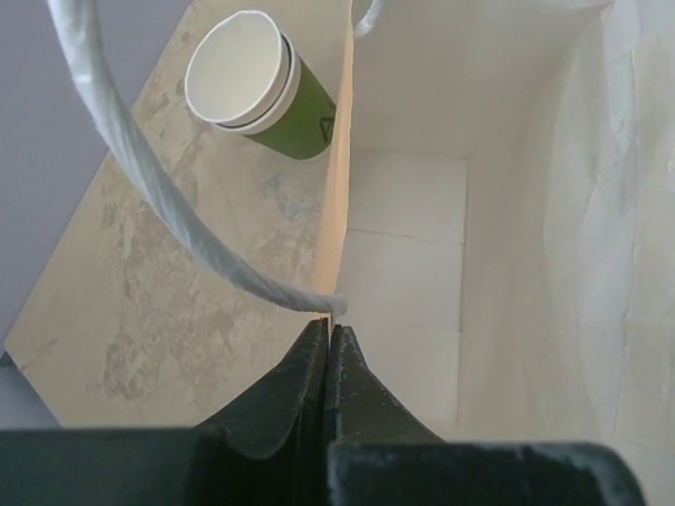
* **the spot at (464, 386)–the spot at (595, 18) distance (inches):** 9.7
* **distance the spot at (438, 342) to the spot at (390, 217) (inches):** 4.1
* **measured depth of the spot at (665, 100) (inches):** 7.3
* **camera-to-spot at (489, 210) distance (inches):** 13.9
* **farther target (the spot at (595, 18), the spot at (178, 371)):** spot at (178, 371)
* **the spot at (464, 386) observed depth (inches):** 14.2
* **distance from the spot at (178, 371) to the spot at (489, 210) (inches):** 13.5
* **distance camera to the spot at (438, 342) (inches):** 14.9
